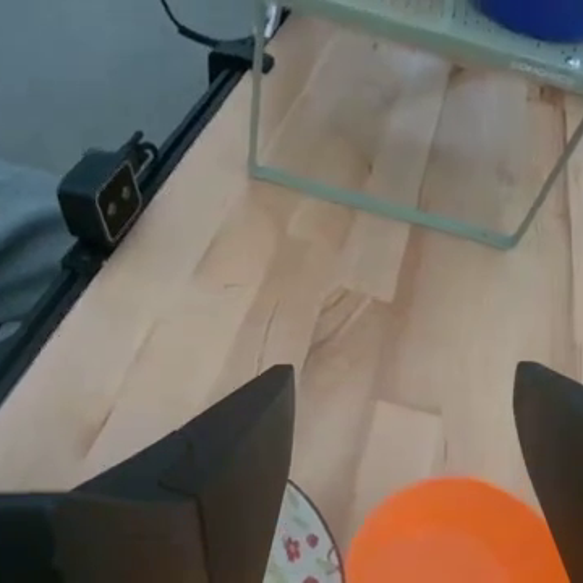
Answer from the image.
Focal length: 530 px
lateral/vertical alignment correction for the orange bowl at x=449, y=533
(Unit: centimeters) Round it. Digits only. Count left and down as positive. -4, +16
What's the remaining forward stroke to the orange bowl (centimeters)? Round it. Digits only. 12
